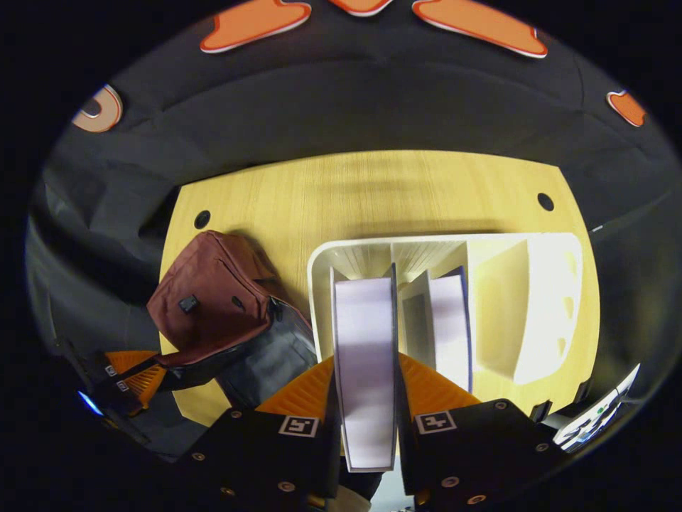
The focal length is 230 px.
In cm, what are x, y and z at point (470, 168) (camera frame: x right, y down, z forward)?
(28.6, -22.6, 41.4)

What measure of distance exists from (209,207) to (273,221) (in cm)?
19.9

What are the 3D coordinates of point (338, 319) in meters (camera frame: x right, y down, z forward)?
(-0.002, 0.043, 0.132)

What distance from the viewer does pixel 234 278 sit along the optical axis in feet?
1.09

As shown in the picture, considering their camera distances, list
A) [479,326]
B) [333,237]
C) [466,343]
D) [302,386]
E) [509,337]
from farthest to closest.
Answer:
[333,237] → [479,326] → [509,337] → [466,343] → [302,386]

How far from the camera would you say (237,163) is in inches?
17.54

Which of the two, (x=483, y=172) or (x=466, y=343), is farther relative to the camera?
(x=483, y=172)

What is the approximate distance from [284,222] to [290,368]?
320 millimetres

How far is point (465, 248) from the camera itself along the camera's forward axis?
0.722 feet

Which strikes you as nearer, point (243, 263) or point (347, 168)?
point (243, 263)

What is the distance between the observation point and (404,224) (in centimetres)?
40.6

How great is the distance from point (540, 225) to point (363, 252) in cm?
44.0

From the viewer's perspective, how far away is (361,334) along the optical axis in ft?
0.42

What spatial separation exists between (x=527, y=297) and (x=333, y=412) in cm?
26.5

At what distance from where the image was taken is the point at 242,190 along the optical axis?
481 mm

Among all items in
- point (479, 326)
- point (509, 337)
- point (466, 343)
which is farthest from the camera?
point (479, 326)

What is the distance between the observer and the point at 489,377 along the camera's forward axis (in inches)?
11.86

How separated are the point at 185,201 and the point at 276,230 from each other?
326 millimetres

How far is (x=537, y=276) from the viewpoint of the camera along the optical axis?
0.662 ft

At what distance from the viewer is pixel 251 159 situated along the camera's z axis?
0.44 m

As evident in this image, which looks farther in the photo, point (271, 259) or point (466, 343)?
point (271, 259)

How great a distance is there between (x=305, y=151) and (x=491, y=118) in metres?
0.37

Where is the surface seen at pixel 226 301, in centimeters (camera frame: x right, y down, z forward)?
(-19.3, 8.4, 34.1)
